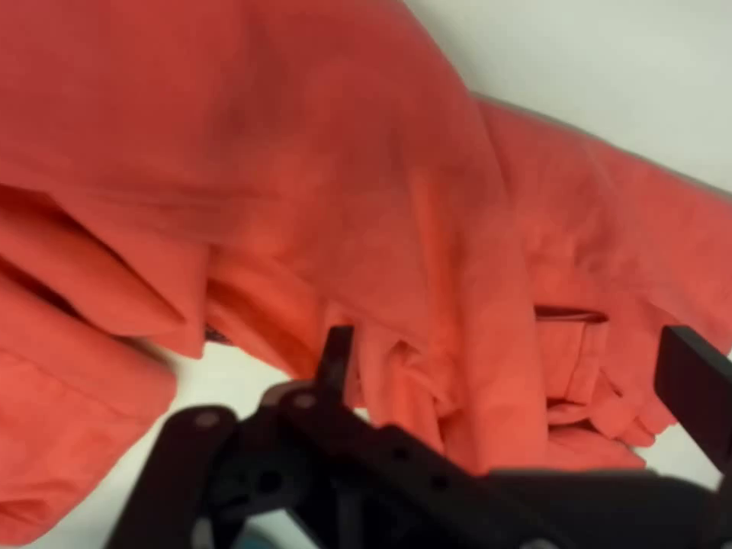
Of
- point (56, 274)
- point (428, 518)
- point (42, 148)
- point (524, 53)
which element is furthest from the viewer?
point (524, 53)

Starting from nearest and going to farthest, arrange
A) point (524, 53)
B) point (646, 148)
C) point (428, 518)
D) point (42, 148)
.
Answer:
point (428, 518) < point (42, 148) < point (524, 53) < point (646, 148)

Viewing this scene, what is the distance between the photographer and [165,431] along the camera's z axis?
10.7cm

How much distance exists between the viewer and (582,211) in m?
0.225

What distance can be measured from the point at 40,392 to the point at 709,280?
28.5 cm

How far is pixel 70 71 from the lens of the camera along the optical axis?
16.5 centimetres

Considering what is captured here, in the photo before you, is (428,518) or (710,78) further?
(710,78)

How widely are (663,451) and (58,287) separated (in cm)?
31.1

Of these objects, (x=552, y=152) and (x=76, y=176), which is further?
(x=552, y=152)

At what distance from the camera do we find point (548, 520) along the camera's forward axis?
0.081 meters

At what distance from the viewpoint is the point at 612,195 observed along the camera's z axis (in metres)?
0.226

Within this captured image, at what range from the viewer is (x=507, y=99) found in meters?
0.221

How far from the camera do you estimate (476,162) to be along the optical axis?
0.674 ft

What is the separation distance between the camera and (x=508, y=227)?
21.4 centimetres

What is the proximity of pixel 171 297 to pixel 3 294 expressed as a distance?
53 mm

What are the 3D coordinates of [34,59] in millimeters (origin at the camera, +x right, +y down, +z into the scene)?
(-92, -60, 161)

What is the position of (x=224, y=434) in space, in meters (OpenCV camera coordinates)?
(-0.026, 0.030, 0.105)

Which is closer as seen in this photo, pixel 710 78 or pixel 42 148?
pixel 42 148

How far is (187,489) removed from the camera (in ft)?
0.299

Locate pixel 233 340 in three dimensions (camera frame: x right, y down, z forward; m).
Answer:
(-0.055, 0.027, 0.234)

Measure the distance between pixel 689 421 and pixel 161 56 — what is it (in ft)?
0.589

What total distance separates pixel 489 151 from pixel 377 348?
8.7 centimetres

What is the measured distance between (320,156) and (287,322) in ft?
0.237
